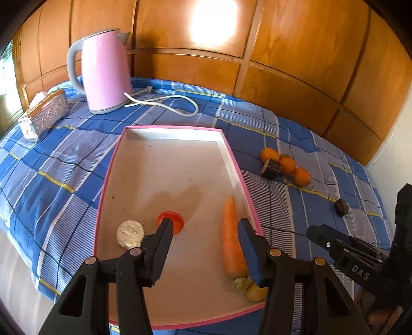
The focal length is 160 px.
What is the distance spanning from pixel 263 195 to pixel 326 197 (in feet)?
0.603

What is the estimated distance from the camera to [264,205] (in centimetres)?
23.8

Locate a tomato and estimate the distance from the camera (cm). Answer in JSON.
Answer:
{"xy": [178, 223], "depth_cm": 17.2}

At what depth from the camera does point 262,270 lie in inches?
2.62

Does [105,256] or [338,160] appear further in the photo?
[338,160]

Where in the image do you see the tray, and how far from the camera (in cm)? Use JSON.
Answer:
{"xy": [233, 165], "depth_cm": 24.5}

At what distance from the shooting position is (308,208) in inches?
9.91

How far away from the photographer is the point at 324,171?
1.086 feet

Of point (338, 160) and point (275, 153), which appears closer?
point (275, 153)

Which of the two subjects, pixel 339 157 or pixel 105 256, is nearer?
pixel 105 256

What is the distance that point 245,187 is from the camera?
21.5 cm

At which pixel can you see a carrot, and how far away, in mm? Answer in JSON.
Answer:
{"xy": [232, 240], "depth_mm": 168}

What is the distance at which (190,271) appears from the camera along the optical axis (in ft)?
0.511

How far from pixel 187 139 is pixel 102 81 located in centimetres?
28.9

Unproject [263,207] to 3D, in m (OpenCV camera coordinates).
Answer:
(0.094, 0.044, 0.235)

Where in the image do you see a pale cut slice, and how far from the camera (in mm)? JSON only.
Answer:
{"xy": [130, 234], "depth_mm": 147}

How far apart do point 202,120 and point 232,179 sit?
190mm

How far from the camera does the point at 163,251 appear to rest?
0.087m

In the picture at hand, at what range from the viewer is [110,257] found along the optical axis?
0.144 metres

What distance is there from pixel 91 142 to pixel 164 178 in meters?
0.196

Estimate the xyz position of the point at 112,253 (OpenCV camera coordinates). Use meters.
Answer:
(-0.108, 0.086, 0.148)
